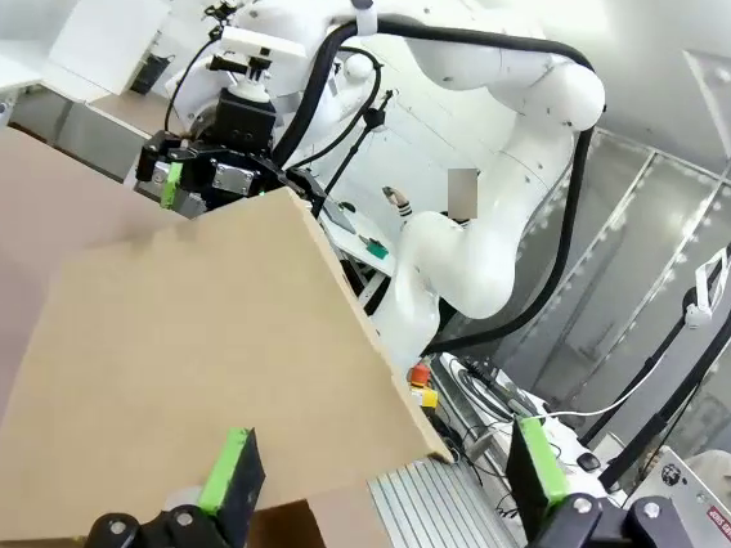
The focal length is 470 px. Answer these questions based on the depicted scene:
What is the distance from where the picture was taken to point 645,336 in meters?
2.333

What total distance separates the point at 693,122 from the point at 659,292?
1073mm

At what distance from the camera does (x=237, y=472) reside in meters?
0.112

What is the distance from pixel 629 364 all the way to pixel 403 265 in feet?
7.204

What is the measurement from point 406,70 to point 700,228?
2.253 metres

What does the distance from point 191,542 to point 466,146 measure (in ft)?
12.472

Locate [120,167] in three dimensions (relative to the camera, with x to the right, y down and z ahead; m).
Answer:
(-1.537, -0.682, 2.606)

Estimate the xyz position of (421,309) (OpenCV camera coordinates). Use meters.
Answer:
(0.092, 0.058, 0.760)

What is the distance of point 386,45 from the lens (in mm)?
3003

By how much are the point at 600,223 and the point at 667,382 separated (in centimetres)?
120.9

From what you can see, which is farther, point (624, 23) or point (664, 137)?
point (664, 137)

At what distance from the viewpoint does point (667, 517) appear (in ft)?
0.253

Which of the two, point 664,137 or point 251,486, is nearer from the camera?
point 251,486

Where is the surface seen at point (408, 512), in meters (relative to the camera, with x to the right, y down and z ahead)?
(0.071, 0.381, 0.677)

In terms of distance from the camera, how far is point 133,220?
2.010ft

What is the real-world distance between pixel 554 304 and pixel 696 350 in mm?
1085

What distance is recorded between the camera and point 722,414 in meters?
1.861

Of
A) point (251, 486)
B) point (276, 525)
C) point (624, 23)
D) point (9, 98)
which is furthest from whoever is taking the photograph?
point (624, 23)

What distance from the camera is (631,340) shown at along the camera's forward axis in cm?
240.1

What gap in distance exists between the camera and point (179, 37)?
248.2 centimetres

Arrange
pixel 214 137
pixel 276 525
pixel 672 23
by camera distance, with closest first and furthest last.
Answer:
pixel 276 525, pixel 214 137, pixel 672 23

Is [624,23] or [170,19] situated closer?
[624,23]

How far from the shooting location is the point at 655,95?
7.655 ft
